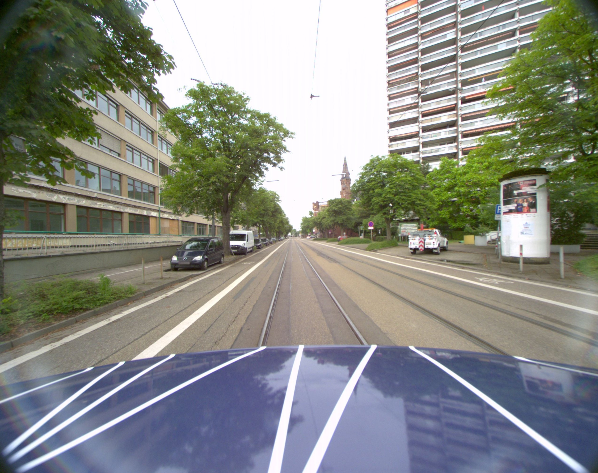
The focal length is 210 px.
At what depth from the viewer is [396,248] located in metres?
22.9

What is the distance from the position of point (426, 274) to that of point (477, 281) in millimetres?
1624

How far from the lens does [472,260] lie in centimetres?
1261

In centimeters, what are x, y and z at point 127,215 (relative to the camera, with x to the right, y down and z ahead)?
(-1922, -234, 2446)

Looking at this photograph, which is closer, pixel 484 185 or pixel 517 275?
pixel 517 275

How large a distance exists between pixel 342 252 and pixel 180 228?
28041 millimetres

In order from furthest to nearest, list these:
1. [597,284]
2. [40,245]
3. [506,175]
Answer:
1. [506,175]
2. [40,245]
3. [597,284]

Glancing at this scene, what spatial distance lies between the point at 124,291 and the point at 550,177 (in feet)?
55.0

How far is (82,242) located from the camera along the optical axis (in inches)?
754

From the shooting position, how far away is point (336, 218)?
49.6 metres

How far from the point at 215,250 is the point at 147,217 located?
73.1ft

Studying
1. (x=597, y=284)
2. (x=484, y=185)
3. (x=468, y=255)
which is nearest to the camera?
(x=597, y=284)

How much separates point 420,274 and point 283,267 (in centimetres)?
645

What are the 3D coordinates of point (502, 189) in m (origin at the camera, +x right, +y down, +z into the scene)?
(9.69, -2.24, 10.10)

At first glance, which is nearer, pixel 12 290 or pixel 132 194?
pixel 12 290

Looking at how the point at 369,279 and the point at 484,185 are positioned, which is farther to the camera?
the point at 484,185

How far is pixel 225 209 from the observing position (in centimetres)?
1718

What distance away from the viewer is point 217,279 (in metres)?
9.09

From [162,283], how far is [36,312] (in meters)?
4.12

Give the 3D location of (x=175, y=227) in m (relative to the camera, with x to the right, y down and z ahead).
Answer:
(-19.62, -1.40, 34.59)

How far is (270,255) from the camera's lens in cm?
1935

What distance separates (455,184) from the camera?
2992 centimetres

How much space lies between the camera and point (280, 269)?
11.2 metres
